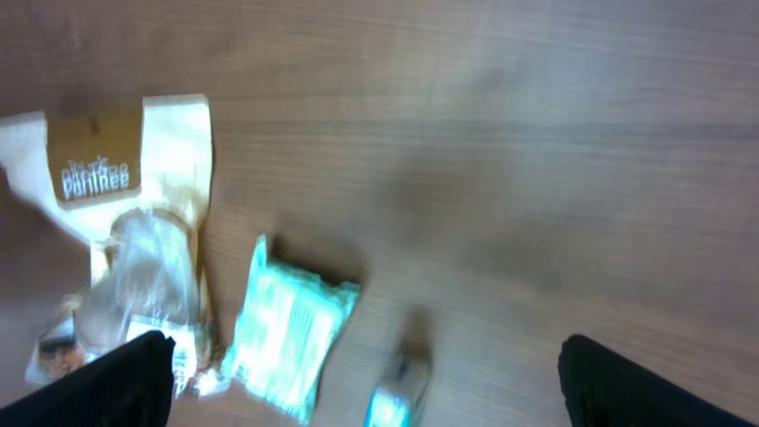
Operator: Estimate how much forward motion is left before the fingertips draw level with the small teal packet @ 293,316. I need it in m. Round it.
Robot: ~0.13 metres
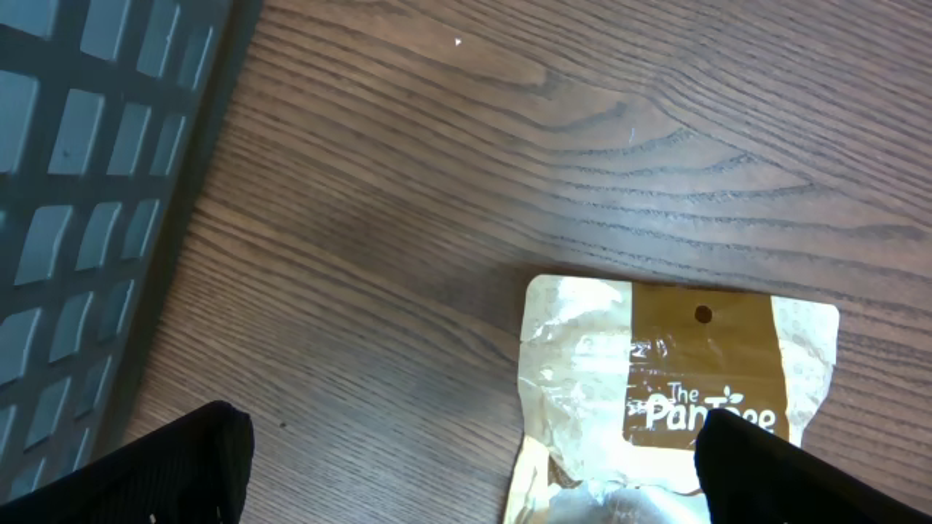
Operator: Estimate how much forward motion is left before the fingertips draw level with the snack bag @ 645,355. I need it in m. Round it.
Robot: ~0.08 metres
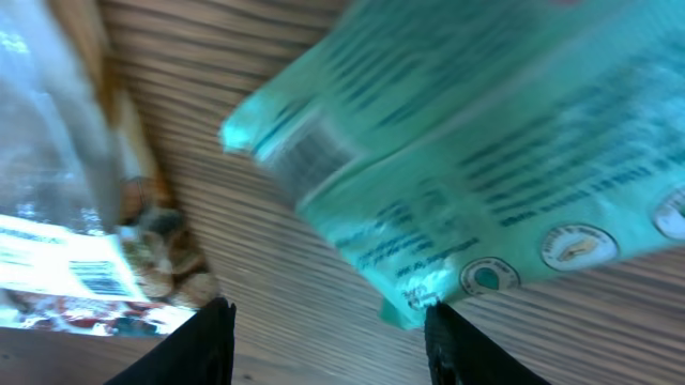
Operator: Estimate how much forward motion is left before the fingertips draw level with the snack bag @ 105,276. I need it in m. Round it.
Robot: ~0.02 metres
